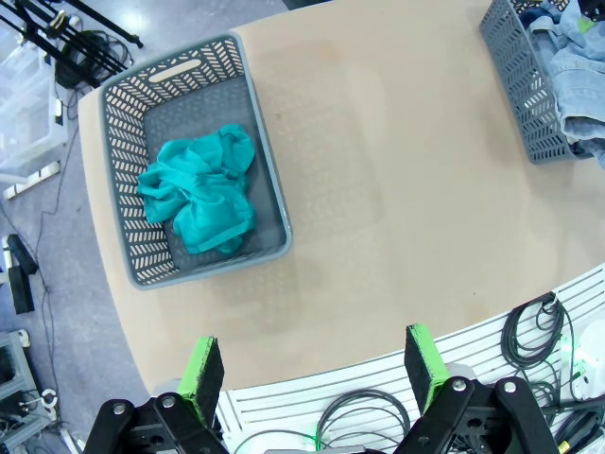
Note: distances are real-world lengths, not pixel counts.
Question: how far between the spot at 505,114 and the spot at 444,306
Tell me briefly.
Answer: About 0.341 metres apart.

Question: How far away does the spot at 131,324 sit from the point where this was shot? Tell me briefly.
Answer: Somewhere near 0.544 metres.

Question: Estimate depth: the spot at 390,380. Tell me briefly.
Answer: It's about 0.653 metres away.

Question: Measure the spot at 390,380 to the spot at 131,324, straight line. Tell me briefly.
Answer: They're about 0.524 metres apart.

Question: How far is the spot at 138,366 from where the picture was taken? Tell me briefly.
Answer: Approximately 0.546 metres.

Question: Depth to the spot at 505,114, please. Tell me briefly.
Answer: The depth is 0.489 metres.

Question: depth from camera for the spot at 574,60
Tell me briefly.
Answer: Looks like 0.331 metres.

